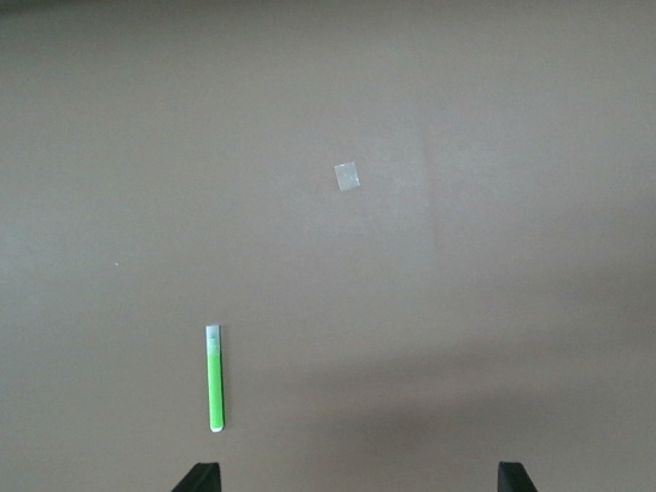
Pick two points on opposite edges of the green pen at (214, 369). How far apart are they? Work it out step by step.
Physical size ≈ 13.2 cm
Edges: (212, 325), (217, 431)
Size in the image = sqrt((217 - 212)^2 + (431 - 325)^2) = 106 px
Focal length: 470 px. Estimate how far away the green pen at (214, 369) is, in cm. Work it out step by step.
Distance = focal length * physical size / size in the image = 470 * 13.2 / 106 = 58.5 cm
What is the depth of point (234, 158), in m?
0.551
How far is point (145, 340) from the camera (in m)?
0.576
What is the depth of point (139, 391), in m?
0.582
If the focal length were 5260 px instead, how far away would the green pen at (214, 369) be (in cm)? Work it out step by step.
Distance = focal length * physical size / size in the image = 5260 * 13.2 / 106 = 655.0 cm
